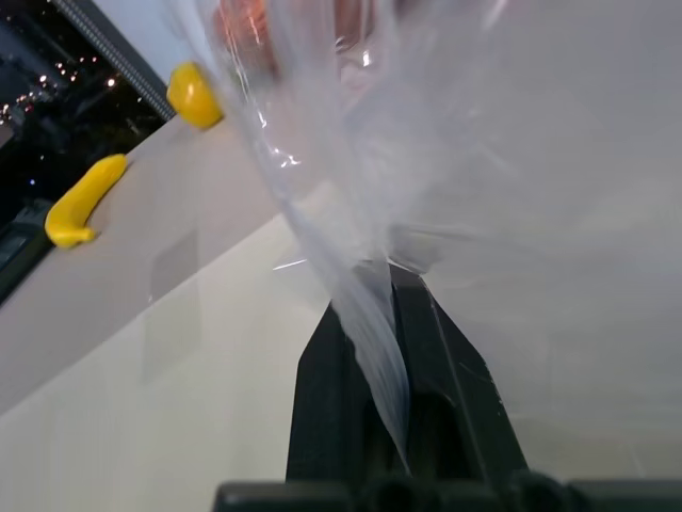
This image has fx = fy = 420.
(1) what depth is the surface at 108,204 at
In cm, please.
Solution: 48.7 cm.
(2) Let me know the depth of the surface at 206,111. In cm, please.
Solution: 43.3 cm.
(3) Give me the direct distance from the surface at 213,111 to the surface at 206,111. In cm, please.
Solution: 0.7 cm.
